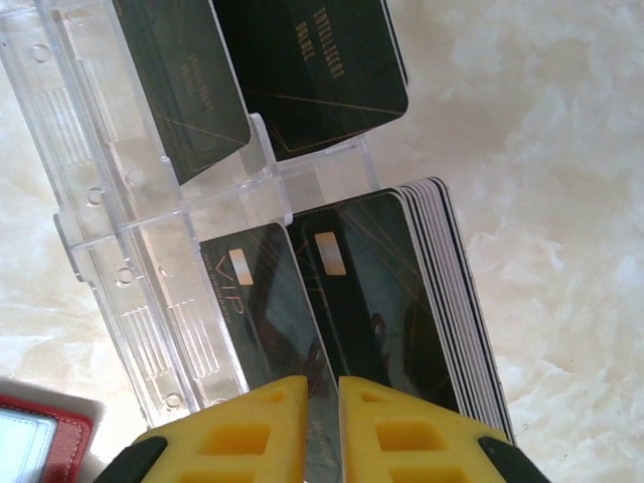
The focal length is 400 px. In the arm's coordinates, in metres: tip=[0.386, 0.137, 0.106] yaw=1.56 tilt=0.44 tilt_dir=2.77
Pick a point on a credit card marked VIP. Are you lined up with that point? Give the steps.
Credit card marked VIP: pixel (257, 302)
Spot straight below the gripper: (317, 377)
Error right in the picture ~ -0.015 m
Error up in the picture ~ 0.018 m
Picture right, in the arm's axes = (cos(yaw), sin(yaw)) = (cos(1.56), sin(1.56)) = (0.011, 1.000)
Picture up, in the arm's axes = (-sin(yaw), cos(yaw)) = (-1.000, 0.011)
Move = error right * picture right + error up * picture up = -0.015 * (0.011, 1.000) + 0.018 * (-1.000, 0.011) = (-0.018, -0.015) m
Goal = tip + move = (0.386, 0.137) + (-0.018, -0.015) = (0.368, 0.122) m
Length of the move = sqrt((-0.018)**2 + (-0.015)**2) = 0.023 m
Lined up (within 0.02 m)? 0.023 >= 0.02, so no
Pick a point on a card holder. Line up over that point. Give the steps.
Card holder: pixel (40, 443)
Spot straight below the gripper: (317, 377)
Error right in the picture ~ -0.107 m
Error up in the picture ~ -0.052 m
Picture right, in the arm's axes = (cos(yaw), sin(yaw)) = (cos(1.56), sin(1.56)) = (0.011, 1.000)
Picture up, in the arm's axes = (-sin(yaw), cos(yaw)) = (-1.000, 0.011)
Move = error right * picture right + error up * picture up = -0.107 * (0.011, 1.000) + (-0.052) * (-1.000, 0.011) = (0.051, -0.108) m
Goal = tip + move = (0.386, 0.137) + (0.051, -0.108) = (0.437, 0.029) m
Length of the move = sqrt(0.051**2 + (-0.108)**2) = 0.119 m
Lined up before moving (within 0.02 m)? 0.119 >= 0.02, so no
